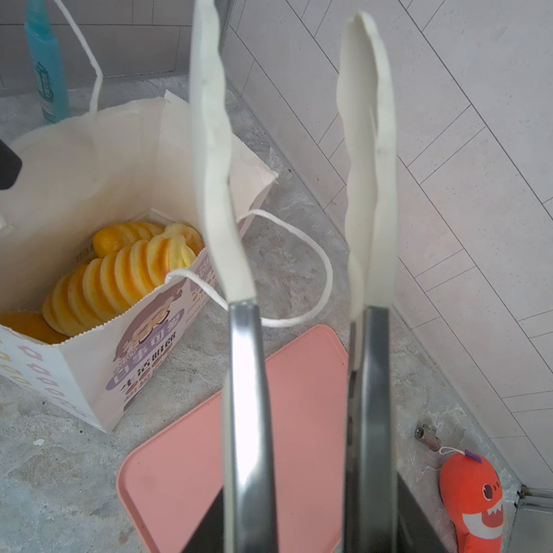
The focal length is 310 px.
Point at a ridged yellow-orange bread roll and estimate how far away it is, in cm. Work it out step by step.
Pixel: (111, 238)
Edge pixels: (94, 246), (153, 223)
Apparent span = sqrt((153 - 94)^2 + (246 - 223)^2) = 63 px
Real span: about 6.7 cm
Depth = focal length * real span / apparent span = 310 * 6.7 / 63 = 33.0 cm
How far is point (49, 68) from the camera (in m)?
0.388
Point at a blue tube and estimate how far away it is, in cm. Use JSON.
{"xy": [44, 44], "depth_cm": 36.7}
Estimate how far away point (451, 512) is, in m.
0.537
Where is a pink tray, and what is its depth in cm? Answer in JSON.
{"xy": [169, 480], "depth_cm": 38.7}
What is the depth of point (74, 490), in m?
0.347
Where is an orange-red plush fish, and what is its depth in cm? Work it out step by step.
Pixel: (471, 488)
Edge pixels: (443, 503), (500, 501)
Apparent span = sqrt((500 - 443)^2 + (503 - 501)^2) = 57 px
Real span: about 9.5 cm
Depth = focal length * real span / apparent span = 310 * 9.5 / 57 = 51.7 cm
